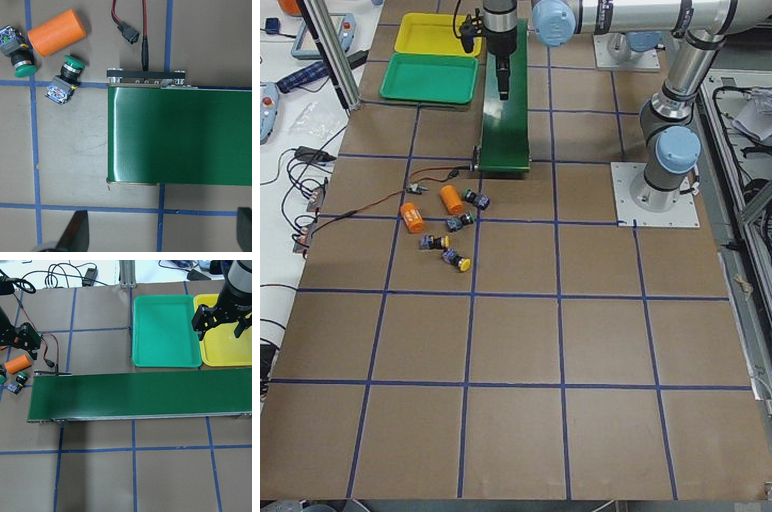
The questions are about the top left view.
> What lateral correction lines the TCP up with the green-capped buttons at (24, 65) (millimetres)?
left: 207mm
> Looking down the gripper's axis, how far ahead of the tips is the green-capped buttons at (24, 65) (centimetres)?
25.4cm
